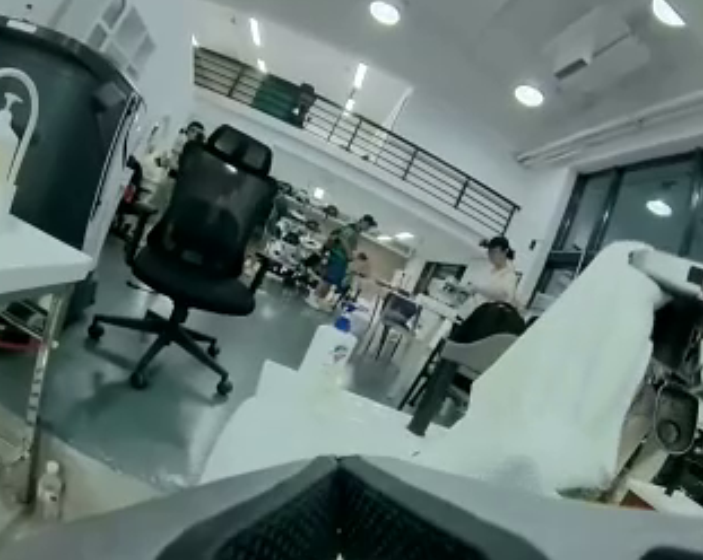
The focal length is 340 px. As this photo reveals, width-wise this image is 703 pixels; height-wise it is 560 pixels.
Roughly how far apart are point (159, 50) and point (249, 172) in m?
2.385

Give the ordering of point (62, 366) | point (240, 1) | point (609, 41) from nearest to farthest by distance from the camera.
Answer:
point (62, 366) → point (609, 41) → point (240, 1)

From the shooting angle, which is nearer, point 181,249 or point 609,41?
point 181,249

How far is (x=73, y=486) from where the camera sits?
27.53 inches

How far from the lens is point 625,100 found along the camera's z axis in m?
4.389

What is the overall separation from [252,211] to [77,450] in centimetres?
129.8

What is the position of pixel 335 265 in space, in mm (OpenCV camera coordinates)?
(-268, -253, 5816)

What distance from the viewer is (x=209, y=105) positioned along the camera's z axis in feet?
19.031

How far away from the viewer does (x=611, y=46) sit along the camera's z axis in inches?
146.31

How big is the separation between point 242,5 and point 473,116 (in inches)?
201.54

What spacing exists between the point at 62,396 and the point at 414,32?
7338 millimetres

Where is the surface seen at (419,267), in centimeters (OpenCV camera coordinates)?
(139.7, -25.9, 698.1)

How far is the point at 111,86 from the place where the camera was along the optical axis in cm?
90.4

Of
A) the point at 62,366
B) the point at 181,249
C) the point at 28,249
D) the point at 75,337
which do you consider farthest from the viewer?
the point at 181,249

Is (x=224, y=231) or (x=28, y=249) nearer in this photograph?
(x=28, y=249)

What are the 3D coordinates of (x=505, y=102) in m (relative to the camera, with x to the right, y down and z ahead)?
(3.151, -3.615, 6.273)

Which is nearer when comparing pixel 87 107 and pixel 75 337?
pixel 87 107

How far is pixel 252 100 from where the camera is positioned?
20.194ft

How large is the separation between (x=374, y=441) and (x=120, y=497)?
761 millimetres

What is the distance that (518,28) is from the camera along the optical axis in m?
4.770

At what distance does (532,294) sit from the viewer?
610.2 centimetres

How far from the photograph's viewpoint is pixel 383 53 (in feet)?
19.694

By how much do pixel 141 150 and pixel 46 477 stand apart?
378.5cm
